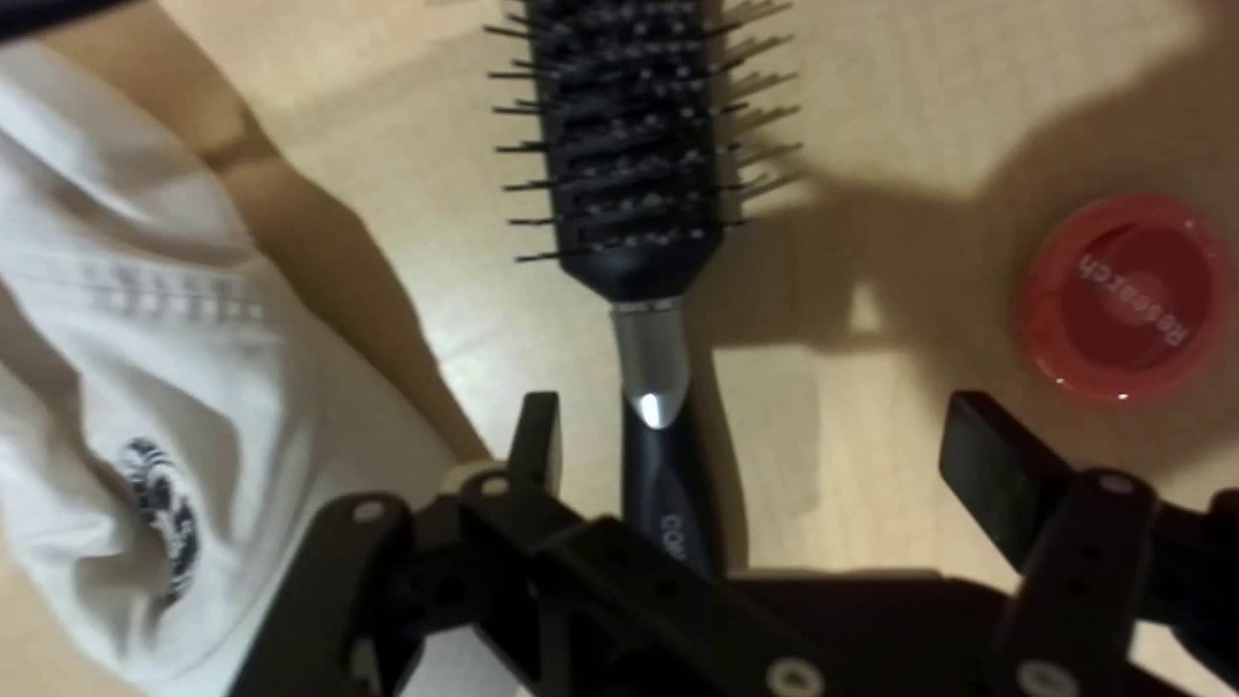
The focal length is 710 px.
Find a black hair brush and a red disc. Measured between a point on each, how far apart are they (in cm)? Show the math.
Black hair brush: pixel (633, 166), depth ≈ 17.1 cm
Red disc: pixel (1123, 295), depth ≈ 18.4 cm
Offset in the image plane ≈ 13.1 cm
Depth offset = 18.4 − 17.1 = 1.3 cm
Total distance = √(offset in the image plane² + depth offset²) = √(13.1² + 1.3²) = 13.2 cm
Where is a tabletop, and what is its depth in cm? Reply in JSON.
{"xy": [406, 174], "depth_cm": 20.0}
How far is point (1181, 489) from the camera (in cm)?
20.0
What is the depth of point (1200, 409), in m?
0.194
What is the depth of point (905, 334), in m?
0.197
